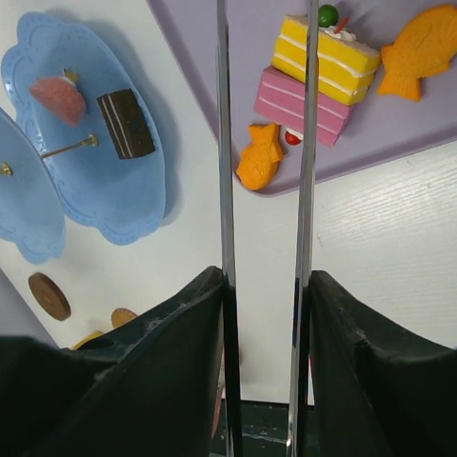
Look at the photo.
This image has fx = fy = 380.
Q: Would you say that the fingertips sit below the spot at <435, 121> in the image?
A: yep
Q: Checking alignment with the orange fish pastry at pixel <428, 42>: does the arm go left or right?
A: right
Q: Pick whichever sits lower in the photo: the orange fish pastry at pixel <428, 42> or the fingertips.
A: the fingertips
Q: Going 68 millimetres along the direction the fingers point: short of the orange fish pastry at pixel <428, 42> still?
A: yep
